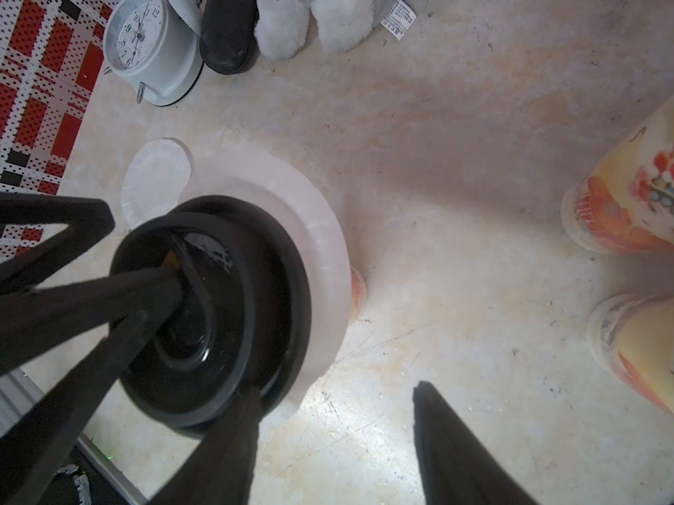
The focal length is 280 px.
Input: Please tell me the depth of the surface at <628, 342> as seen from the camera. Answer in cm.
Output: 16.7 centimetres.
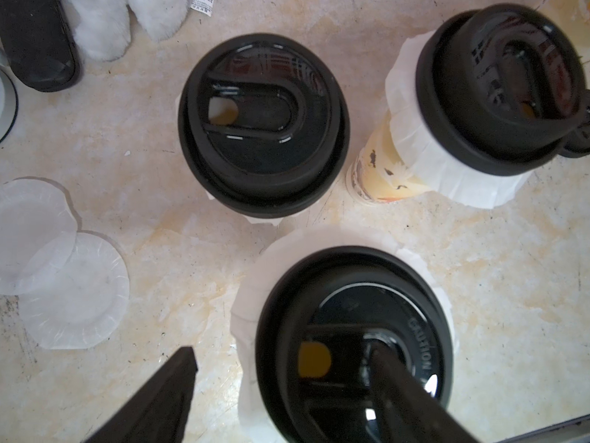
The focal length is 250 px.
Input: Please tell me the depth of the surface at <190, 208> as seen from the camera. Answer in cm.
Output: 28.6 centimetres.
